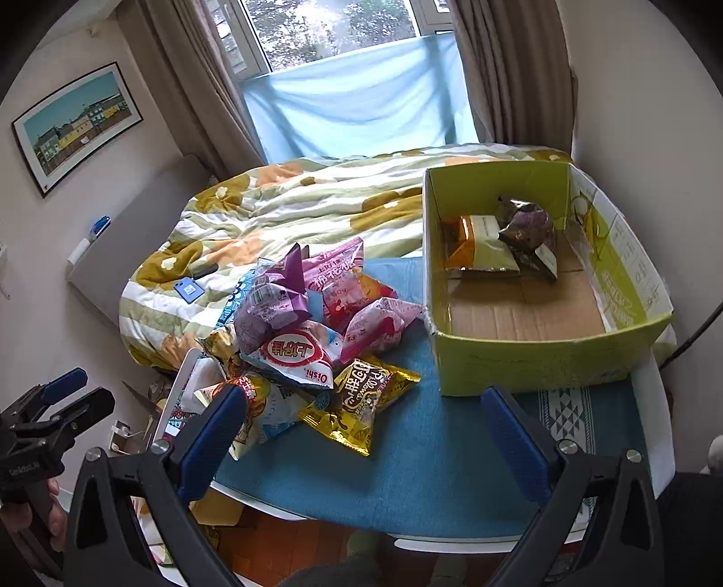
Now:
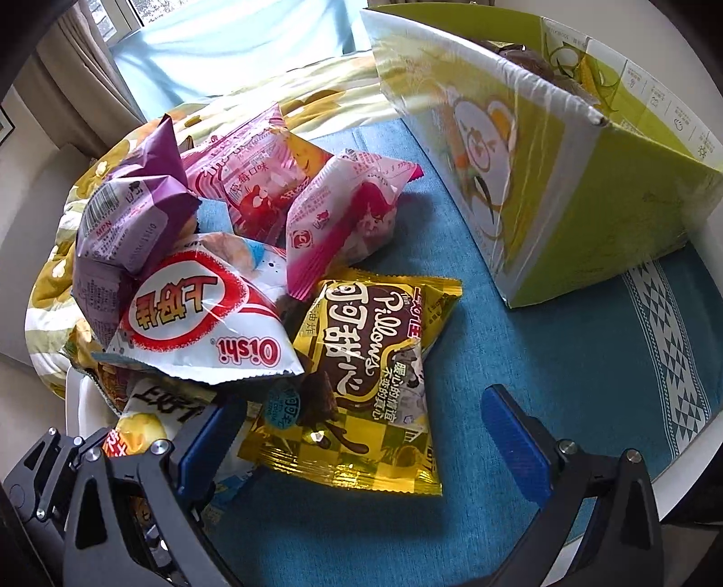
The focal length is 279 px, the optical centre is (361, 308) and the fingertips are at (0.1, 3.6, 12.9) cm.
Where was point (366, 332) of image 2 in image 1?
[362, 384]
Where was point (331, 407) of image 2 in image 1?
[339, 407]
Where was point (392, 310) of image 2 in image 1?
[376, 378]
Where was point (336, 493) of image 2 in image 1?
[327, 441]
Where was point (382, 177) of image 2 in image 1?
[398, 315]
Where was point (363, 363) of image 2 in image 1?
[356, 394]
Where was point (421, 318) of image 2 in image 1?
[388, 385]
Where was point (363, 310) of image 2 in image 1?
[365, 375]
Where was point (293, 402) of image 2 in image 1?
[326, 401]
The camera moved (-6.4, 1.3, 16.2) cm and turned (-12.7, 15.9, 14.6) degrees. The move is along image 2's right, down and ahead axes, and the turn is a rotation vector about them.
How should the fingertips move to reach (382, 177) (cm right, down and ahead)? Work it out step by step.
Match in image 1: (398, 315)
Lens distortion: too large to triangulate
Depth ≈ 15.1 cm
Right of the camera ≈ 1.3 cm
Down from the camera ≈ -7.7 cm
From the fingertips = (right, down, depth) − fingertips = (1.3, -7.7, 15.1) − (0.1, 3.6, 12.9) = (1.2, -11.3, 2.2) cm
Between the fingers? no
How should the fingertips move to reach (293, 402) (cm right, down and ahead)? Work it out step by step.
Match in image 1: (326, 401)
Lens distortion: too large to triangulate
Depth ≈ 11.1 cm
Right of the camera ≈ -2.9 cm
Down from the camera ≈ 4.0 cm
From the fingertips = (right, down, depth) − fingertips = (-2.9, 4.0, 11.1) − (0.1, 3.6, 12.9) = (-3.0, 0.4, -1.8) cm
Between the fingers? maybe
